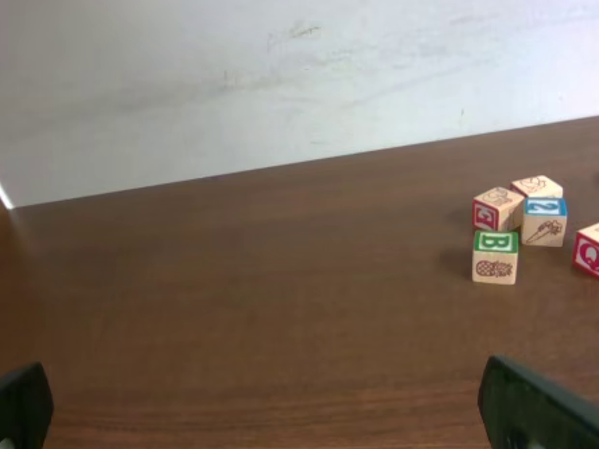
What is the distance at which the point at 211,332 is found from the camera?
14.09 inches

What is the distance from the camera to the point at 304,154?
621 mm

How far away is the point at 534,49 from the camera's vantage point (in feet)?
1.77

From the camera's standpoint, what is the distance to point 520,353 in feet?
0.96

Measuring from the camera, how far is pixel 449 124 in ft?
1.95

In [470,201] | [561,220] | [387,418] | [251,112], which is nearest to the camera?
[387,418]

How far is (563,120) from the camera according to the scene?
1.925 feet

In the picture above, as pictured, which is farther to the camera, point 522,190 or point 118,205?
point 118,205

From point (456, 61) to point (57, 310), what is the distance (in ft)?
1.76

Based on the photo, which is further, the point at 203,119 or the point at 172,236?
the point at 203,119

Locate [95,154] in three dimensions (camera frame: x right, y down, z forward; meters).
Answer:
(-0.303, -0.104, 0.627)

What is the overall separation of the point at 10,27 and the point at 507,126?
0.66m

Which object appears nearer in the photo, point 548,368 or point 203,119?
point 548,368

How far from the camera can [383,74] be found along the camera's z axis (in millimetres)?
561

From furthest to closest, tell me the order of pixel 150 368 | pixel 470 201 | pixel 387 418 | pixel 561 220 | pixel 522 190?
pixel 470 201 > pixel 522 190 > pixel 561 220 > pixel 150 368 > pixel 387 418

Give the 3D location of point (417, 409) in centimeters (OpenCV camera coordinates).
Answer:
(7.2, 11.3, 27.2)

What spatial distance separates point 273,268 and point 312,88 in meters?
0.27

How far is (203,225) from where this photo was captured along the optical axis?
0.52 metres

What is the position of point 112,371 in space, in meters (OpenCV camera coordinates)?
(-0.149, 0.117, 0.338)

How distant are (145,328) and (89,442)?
0.355 feet

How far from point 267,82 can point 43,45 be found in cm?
29.7

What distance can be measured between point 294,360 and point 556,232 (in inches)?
9.36

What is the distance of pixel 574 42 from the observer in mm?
537
